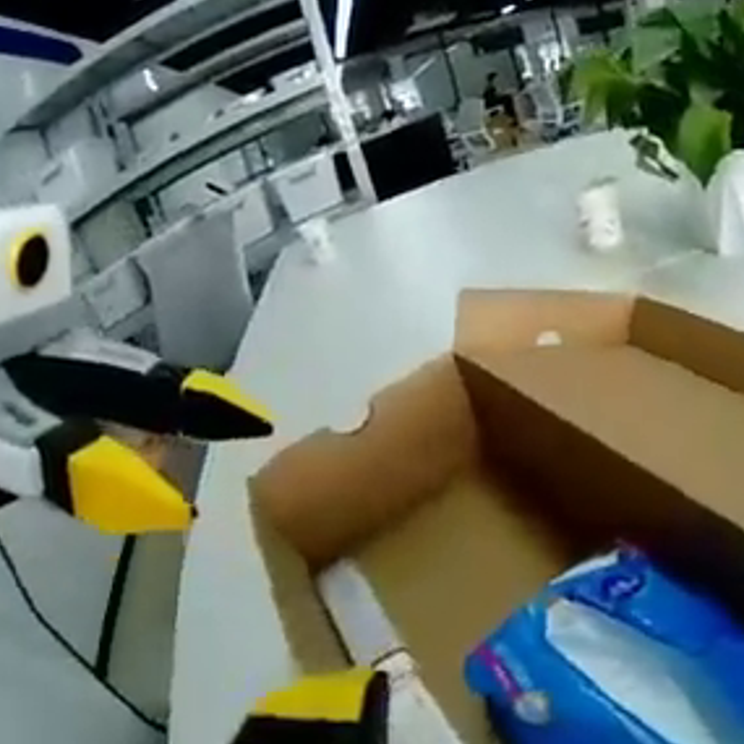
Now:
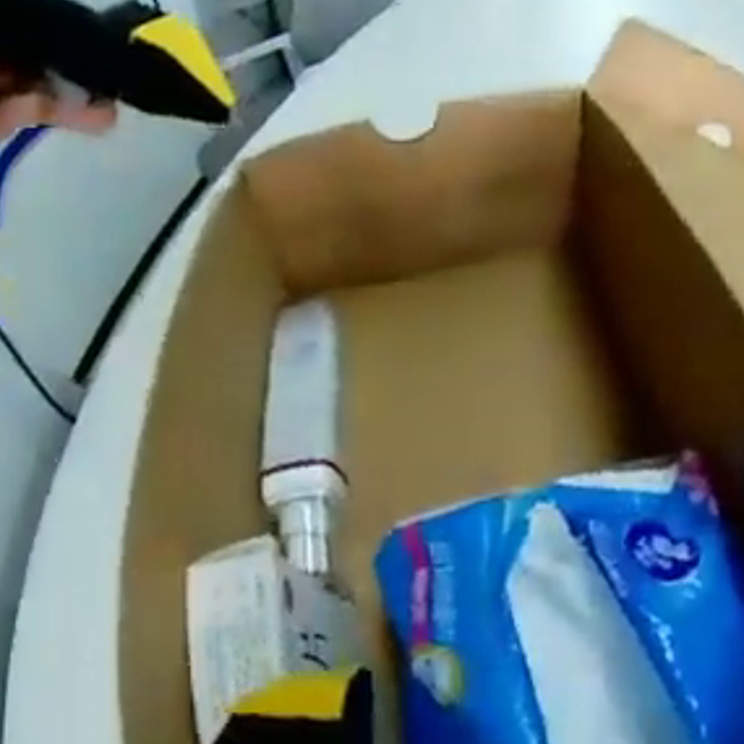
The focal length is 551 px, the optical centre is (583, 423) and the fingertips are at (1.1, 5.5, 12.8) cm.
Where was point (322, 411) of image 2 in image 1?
[381, 619]
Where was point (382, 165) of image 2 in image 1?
[346, 456]
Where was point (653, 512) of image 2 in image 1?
[611, 572]
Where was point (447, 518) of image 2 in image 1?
[502, 624]
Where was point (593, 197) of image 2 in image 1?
[492, 418]
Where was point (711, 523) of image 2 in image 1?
[644, 561]
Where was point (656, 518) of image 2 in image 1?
[613, 574]
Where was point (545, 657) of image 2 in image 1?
[590, 665]
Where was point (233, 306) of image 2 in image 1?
[295, 580]
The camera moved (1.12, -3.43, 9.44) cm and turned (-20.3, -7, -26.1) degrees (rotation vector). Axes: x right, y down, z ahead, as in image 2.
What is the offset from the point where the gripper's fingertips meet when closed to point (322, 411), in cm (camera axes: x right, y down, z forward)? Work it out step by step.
Match in image 1: (381, 619)
Lens distortion: too large to triangulate
Depth ~ 18.2 cm
Right of the camera ~ -9.4 cm
Down from the camera ~ -0.4 cm
From the fingertips = (right, down, depth) - fingertips = (-9.4, -0.4, 18.2) - (1.1, 5.5, 12.8) = (-10.5, -5.9, 5.4) cm
Would closing now pinch that exact spot? no
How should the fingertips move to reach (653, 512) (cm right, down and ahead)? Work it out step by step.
Match in image 1: (611, 572)
Lens distortion: small
Corrected for the turn = (611, 572) rotated by (20.3, 7, 26.1) degrees = (652, 392)
Shift in y = 392 - 512 = -120 px
Pixels from centre = 392 - 423 = -31 px
Depth = (focal length * move down - pixels from centre * move ahead) / shift = (551 * (-3.43) - (-31) * 9.44) / (-120) = (-1889.93 - (-292.64)) / (-120) = -1597.29 / (-120) = 13.3 cm
Right of the camera = (x - centre x) * depth / focal length = (653 - 583) * 13.3 / 551 = 1.7 cm
Down from the camera = (y - centre y) * depth / focal length = (512 - 423) * 13.3 / 551 = 2.1 cm
From the fingertips = (right, down, depth) - fingertips = (1.7, 2.1, 13.3) - (1.1, 5.5, 12.8) = (0.6, -3.4, 0.5) cm
Would closing now pinch that exact spot? no
